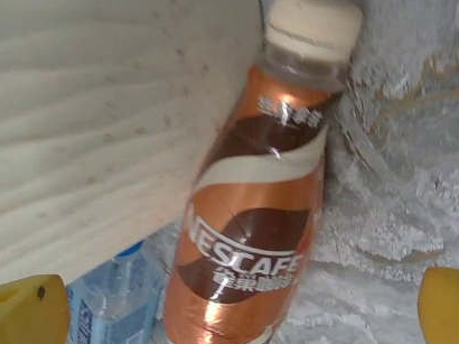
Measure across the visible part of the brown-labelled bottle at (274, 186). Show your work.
Real span: about 4.9 cm
Endpoints: (201, 168), (321, 198)
Apparent span = sqrt((321 - 201)^2 + (198 - 168)^2) = 124 px
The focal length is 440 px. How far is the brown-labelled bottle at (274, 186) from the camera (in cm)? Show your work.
Depth = focal length * real span / apparent span = 440 * 4.9 / 124 = 17.4 cm
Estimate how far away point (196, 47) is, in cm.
17.1
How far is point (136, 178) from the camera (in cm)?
16.8
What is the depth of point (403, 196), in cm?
16.8
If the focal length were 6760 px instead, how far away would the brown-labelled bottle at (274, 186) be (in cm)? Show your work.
Depth = focal length * real span / apparent span = 6760 * 4.9 / 124 = 267.1 cm
